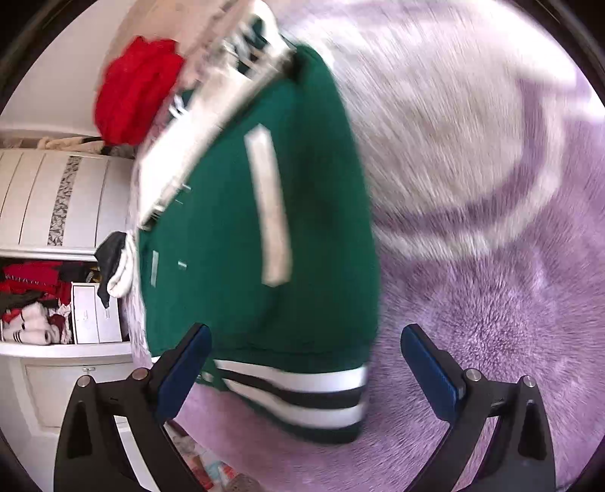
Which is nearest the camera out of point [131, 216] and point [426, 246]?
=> point [426, 246]
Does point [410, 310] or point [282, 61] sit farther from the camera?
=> point [282, 61]
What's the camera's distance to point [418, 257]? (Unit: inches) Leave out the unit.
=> 5.0
